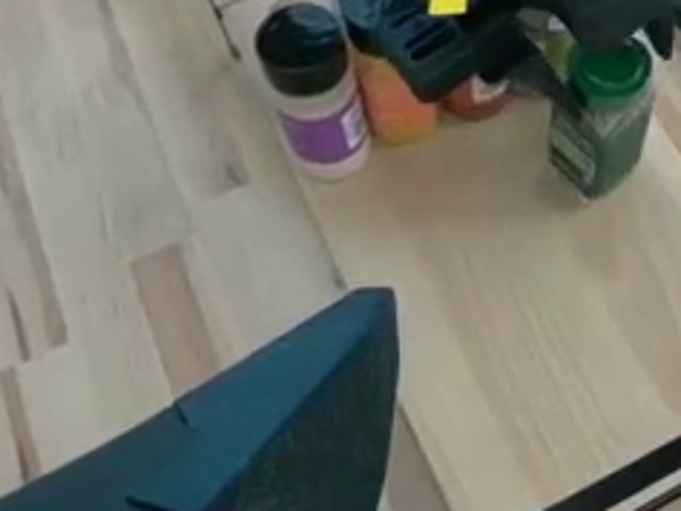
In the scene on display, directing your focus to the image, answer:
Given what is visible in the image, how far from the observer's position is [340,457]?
8.9 cm

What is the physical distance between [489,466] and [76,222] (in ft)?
1.029

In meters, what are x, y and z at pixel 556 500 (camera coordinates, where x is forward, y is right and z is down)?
(0.475, 0.110, 0.125)

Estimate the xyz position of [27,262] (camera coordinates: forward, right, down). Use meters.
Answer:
(0.632, -0.187, 0.002)

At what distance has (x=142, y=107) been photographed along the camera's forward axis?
2.197 ft

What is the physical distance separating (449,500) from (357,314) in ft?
1.336

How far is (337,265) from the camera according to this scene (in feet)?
1.802

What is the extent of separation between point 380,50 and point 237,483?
1.415 ft

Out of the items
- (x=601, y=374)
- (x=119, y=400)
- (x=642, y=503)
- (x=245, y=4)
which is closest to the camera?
(x=642, y=503)

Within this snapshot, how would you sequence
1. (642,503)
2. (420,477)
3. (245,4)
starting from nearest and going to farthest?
(642,503)
(420,477)
(245,4)

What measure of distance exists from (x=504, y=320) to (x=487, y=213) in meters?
0.067

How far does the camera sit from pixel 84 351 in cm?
60.0

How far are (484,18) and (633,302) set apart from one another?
197mm

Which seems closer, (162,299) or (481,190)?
(481,190)

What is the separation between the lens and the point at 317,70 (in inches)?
18.79

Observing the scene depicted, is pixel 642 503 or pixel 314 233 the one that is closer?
pixel 642 503

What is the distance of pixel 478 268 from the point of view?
53.4 cm

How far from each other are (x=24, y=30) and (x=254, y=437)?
2.289 feet

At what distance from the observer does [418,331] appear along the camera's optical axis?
525mm

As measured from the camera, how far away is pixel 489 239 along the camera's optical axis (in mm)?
540

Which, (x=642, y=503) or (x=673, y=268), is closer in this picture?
(x=642, y=503)

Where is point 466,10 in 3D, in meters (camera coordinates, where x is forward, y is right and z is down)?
(0.408, 0.056, -0.110)

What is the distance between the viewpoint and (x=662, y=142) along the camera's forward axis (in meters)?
0.596
